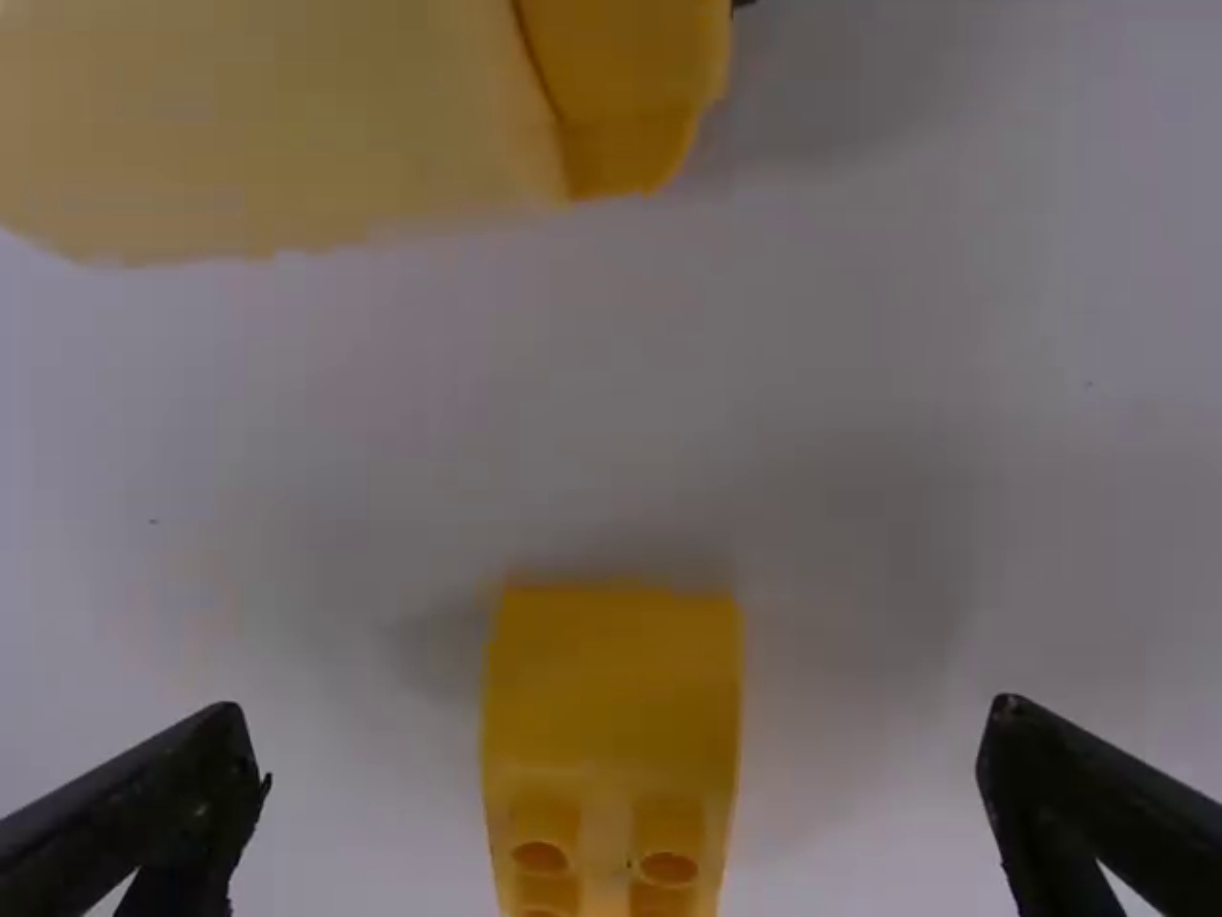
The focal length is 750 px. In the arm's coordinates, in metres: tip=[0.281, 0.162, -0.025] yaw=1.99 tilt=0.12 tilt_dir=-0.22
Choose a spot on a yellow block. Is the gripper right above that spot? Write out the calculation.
Yellow block: at (611, 698)
Spot straight below the gripper: (618, 742)
Offset right in the image ≈ 0.000 m
Offset up in the image ≈ 0.013 m
Image right, in the arm's axes = (cos(yaw), sin(yaw)) = (cos(1.99), sin(1.99)) = (-0.407, 0.913)
Image up, in the arm's axes = (-sin(yaw), cos(yaw)) = (-0.913, -0.407)
Move = offset right · image right + offset up · image up = 0.000 · (-0.407, 0.913) + 0.013 · (-0.913, -0.407) = (-0.012, -0.005) m
Goal = tip + move = (0.281, 0.162) + (-0.012, -0.005) = (0.269, 0.157) m
Distance to move = √((-0.012)² + (-0.005)²) = 0.013 m
Lined up (within 0.02 m)? 0.013 < 0.02, so yes
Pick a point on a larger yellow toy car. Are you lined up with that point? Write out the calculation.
Larger yellow toy car: at (308, 125)
Spot straight below the gripper: (618, 742)
Offset right in the image ≈ -0.015 m
Offset up in the image ≈ 0.074 m
Image right, in the arm's axes = (cos(yaw), sin(yaw)) = (cos(1.99), sin(1.99)) = (-0.407, 0.913)
Image up, in the arm's axes = (-sin(yaw), cos(yaw)) = (-0.913, -0.407)
Move = offset right · image right + offset up · image up = -0.015 · (-0.407, 0.913) + 0.074 · (-0.913, -0.407) = (-0.061, -0.044) m
Goal = tip + move = (0.281, 0.162) + (-0.061, -0.044) = (0.220, 0.118) m
Distance to move = √((-0.061)² + (-0.044)²) = 0.075 m
Lined up (within 0.02 m)? 0.075 ≥ 0.02, so no
